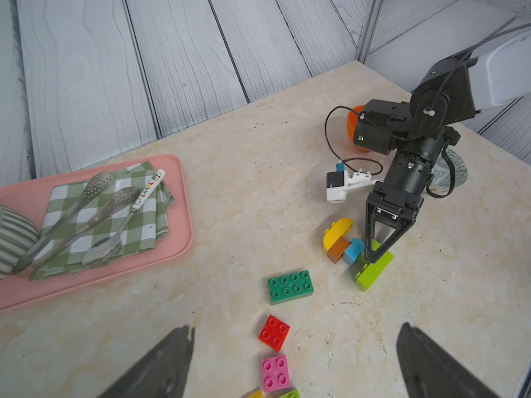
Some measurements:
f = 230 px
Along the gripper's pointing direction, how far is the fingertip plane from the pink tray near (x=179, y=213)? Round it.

Around 28 centimeters.

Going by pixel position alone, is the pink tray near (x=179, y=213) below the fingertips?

No.

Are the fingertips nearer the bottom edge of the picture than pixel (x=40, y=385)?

No.

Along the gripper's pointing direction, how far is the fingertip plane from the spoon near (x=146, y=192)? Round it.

Around 29 centimeters.

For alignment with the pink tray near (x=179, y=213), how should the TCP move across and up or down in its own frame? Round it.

19 centimeters to the left, then 10 centimeters down.

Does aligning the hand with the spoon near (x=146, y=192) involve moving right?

No.

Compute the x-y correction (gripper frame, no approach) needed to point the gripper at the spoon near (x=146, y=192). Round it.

24 centimeters to the left, then 7 centimeters down.

